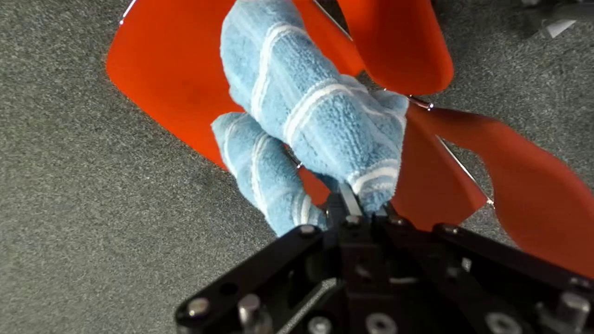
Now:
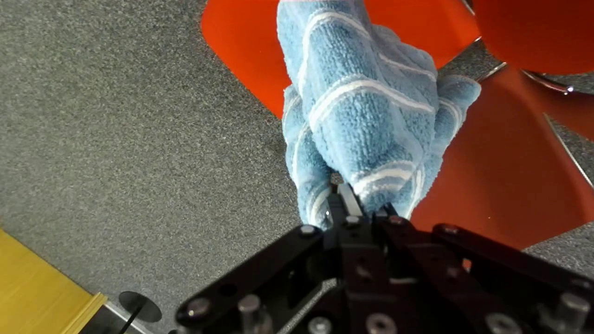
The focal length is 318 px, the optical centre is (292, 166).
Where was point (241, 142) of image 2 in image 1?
[167, 180]
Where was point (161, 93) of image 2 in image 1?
[71, 138]
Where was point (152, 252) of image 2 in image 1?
[76, 316]
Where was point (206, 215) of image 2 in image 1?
[136, 263]
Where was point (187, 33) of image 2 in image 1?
[95, 74]
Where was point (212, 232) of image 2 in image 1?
[145, 280]
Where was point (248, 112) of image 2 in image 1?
[171, 149]
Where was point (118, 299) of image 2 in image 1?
out of view
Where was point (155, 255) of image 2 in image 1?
[80, 320]
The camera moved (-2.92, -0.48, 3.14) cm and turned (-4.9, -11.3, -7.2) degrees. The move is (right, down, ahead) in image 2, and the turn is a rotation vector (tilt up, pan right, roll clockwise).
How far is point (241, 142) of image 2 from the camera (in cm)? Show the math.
In image 1: (167, 180)
Lens distortion: small
Without the rotation = (167, 180) rotated by (4.9, 11.3, 7.2) degrees = (236, 142)
Shift in x = 236 − 241 = -5 px, too small to triangulate
Depth by eye ≈ 136.1 cm
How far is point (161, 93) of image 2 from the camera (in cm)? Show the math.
In image 1: (71, 138)
Lens distortion: small
Without the rotation = (71, 138) rotated by (4.9, 11.3, 7.2) degrees = (158, 93)
Shift in x = 158 − 161 = -3 px, too small to triangulate
Depth by eye ≈ 133.0 cm
